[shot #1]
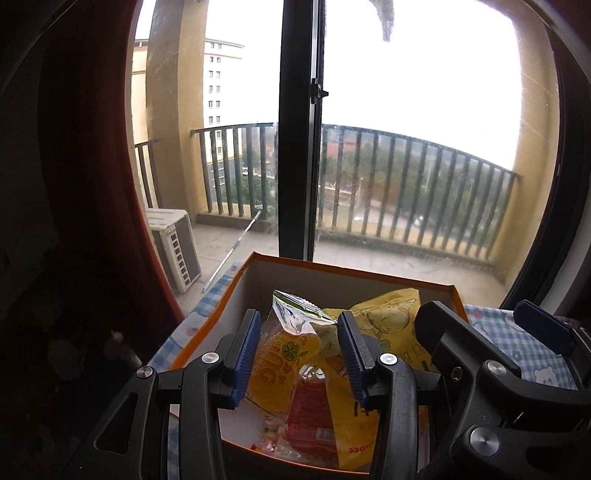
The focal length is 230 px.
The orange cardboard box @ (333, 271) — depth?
297 mm
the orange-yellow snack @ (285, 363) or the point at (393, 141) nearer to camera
the orange-yellow snack @ (285, 363)
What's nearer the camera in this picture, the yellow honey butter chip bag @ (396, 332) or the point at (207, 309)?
the yellow honey butter chip bag @ (396, 332)
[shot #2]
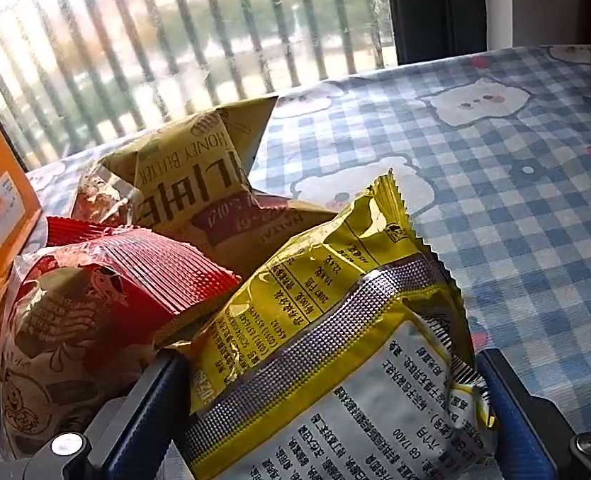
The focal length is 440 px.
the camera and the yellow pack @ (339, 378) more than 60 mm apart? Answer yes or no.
yes
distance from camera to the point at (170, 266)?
129 mm
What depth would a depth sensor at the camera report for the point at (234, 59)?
1982 mm
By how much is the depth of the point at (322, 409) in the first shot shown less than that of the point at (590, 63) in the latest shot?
180 mm
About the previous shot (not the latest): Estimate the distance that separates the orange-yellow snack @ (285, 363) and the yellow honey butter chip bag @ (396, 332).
112 mm
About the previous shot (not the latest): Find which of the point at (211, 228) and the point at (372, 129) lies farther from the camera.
the point at (211, 228)
